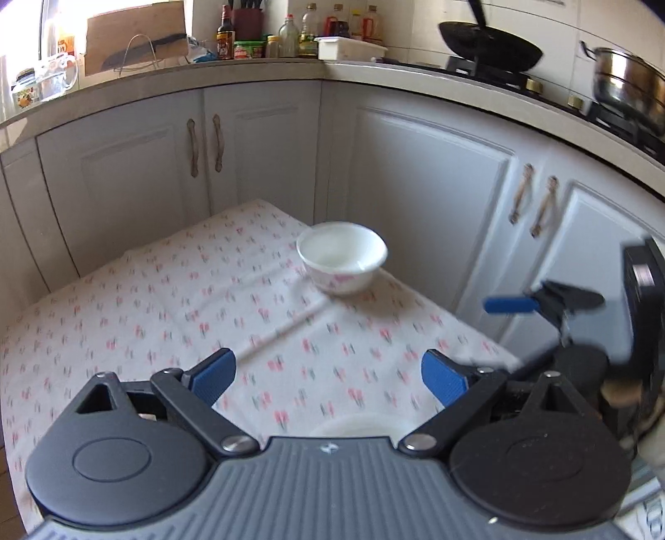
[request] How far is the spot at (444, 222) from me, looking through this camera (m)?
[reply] 0.745 metres
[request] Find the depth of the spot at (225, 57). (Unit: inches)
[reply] 33.8 inches
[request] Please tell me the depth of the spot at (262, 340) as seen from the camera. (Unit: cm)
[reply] 34.1 centimetres
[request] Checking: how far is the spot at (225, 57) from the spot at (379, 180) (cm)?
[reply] 73.2 centimetres
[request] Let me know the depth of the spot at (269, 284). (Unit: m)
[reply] 0.414 metres
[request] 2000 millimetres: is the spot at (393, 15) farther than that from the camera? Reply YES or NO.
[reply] NO
